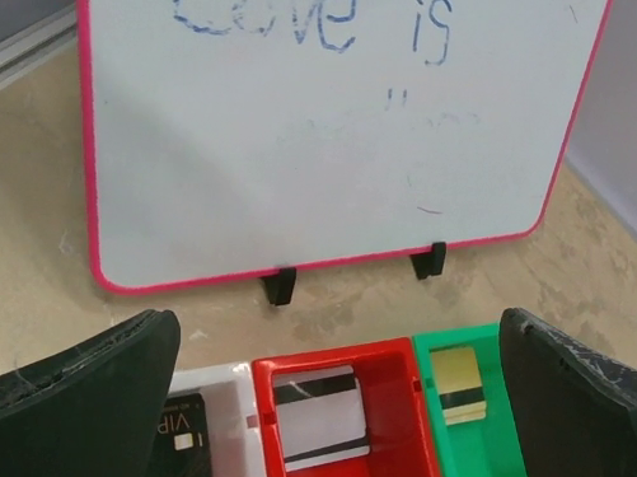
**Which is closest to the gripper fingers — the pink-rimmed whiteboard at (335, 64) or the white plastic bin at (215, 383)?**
white plastic bin

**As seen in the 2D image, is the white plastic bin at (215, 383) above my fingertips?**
no

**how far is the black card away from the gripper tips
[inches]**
10.5

